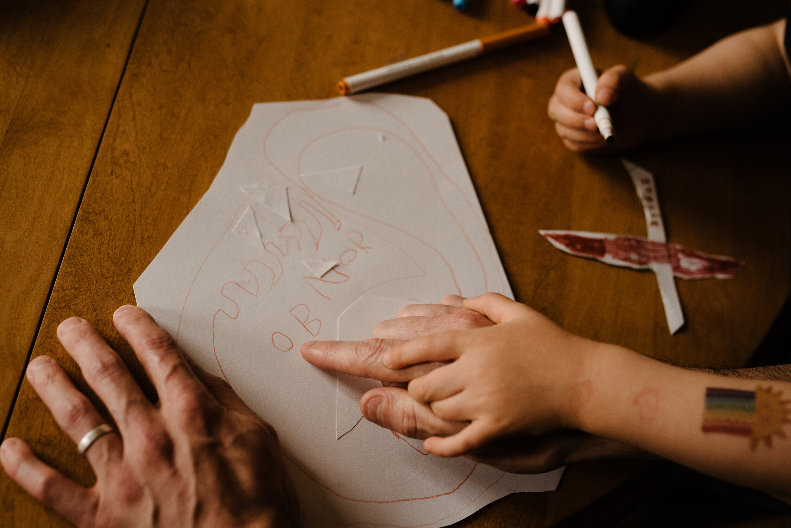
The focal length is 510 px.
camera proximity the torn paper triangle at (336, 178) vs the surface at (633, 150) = the torn paper triangle at (336, 178)
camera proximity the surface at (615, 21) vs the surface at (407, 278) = the surface at (407, 278)
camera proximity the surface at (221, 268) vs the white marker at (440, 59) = the surface at (221, 268)
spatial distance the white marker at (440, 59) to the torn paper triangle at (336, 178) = 0.10 m
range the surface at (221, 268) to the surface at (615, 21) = 0.30 m
